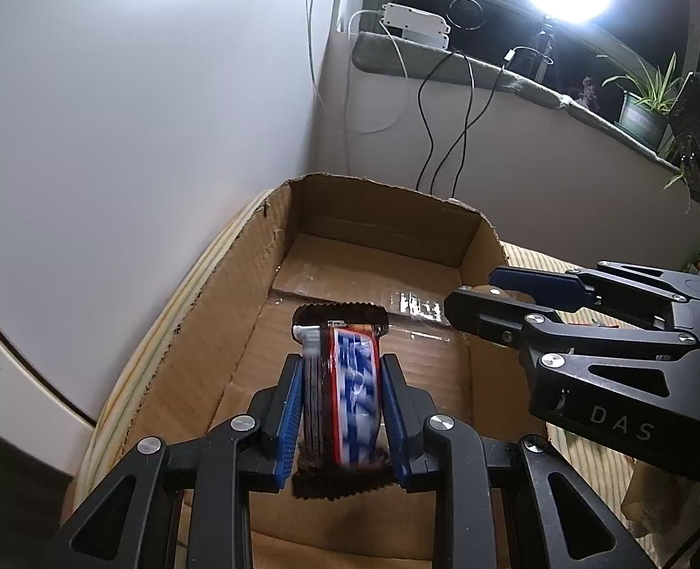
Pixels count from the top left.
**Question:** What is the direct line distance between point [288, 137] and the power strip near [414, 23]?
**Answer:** 36.8 cm

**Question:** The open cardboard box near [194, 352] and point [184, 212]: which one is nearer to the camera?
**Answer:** the open cardboard box near [194, 352]

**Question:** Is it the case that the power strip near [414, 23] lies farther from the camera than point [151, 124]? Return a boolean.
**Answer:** true

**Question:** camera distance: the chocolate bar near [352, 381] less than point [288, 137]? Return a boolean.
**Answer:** true

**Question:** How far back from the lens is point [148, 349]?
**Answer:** 18.1 cm

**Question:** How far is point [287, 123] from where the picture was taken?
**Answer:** 41.2 cm

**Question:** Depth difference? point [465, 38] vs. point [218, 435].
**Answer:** 128.3 cm

